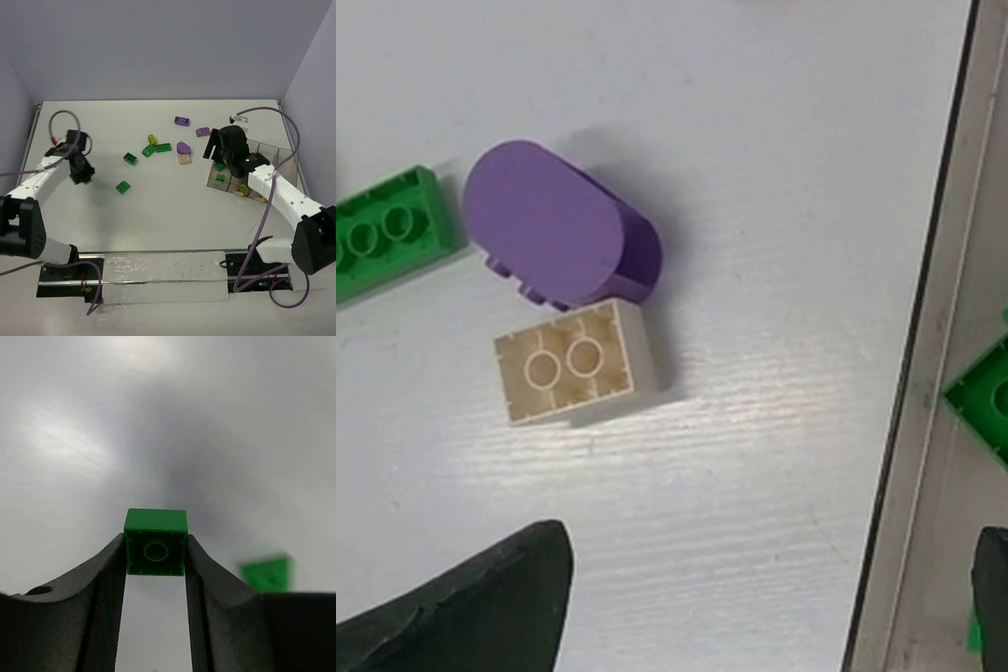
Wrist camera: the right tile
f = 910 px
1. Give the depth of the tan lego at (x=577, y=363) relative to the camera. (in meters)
0.296
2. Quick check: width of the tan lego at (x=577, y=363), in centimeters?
3.1
